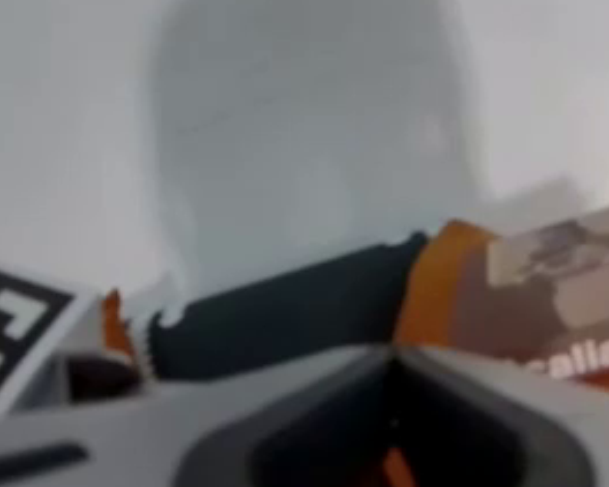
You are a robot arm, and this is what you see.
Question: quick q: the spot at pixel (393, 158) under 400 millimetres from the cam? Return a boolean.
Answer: False

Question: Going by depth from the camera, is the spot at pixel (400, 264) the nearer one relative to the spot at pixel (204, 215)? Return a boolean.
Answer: True

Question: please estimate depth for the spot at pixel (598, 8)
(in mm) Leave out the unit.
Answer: 489

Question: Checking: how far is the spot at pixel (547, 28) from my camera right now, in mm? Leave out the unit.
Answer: 513

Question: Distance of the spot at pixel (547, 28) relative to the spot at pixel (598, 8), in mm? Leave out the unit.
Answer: 183

